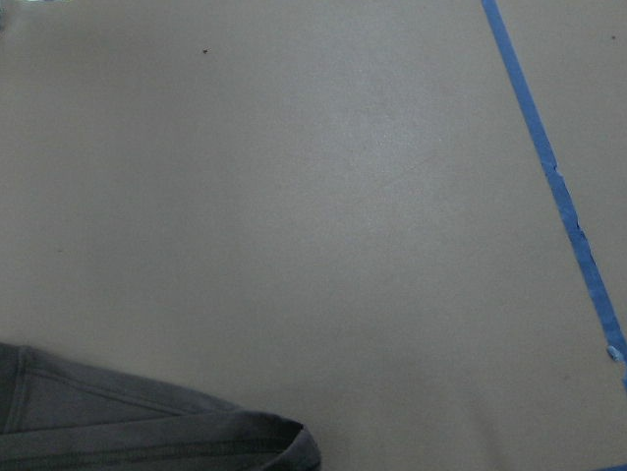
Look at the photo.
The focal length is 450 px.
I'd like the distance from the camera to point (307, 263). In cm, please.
About 28.8 cm.
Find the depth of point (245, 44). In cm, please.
About 34.5 cm.
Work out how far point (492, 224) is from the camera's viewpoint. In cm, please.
About 28.7 cm.
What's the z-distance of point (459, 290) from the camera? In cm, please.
About 27.6 cm.
